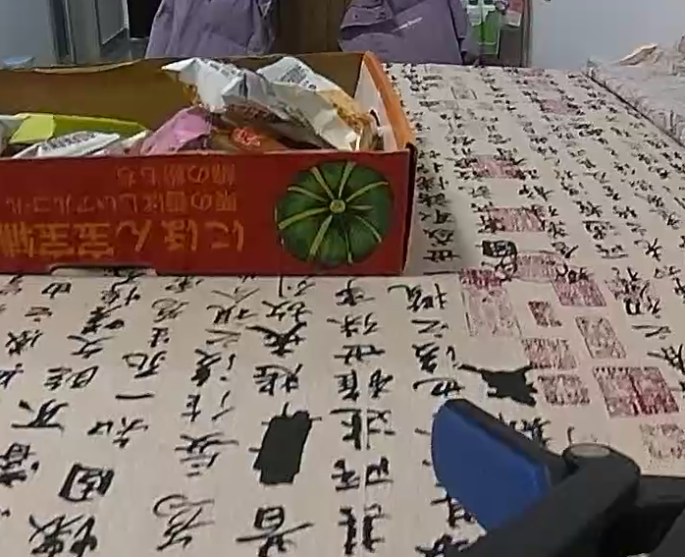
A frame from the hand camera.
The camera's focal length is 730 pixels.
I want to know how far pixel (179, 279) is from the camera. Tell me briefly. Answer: Approximately 377 mm.
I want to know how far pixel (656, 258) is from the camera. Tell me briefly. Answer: Approximately 409 mm.
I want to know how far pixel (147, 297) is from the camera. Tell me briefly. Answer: Approximately 360 mm.
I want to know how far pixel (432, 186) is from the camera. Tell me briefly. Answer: Approximately 495 mm.
